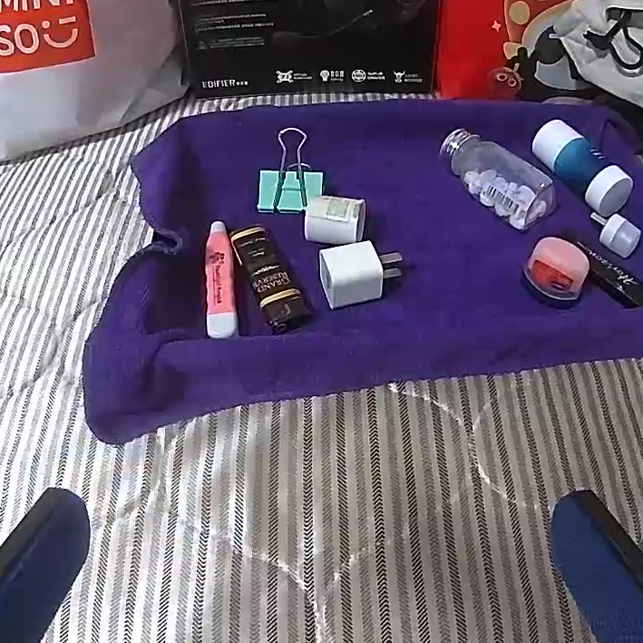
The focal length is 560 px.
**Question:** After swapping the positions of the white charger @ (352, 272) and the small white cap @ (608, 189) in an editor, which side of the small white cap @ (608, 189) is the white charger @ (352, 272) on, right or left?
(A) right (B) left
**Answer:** A

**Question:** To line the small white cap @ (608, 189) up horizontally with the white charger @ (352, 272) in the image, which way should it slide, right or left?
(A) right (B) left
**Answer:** B

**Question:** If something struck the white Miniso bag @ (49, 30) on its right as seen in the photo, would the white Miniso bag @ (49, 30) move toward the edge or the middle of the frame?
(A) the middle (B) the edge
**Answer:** B

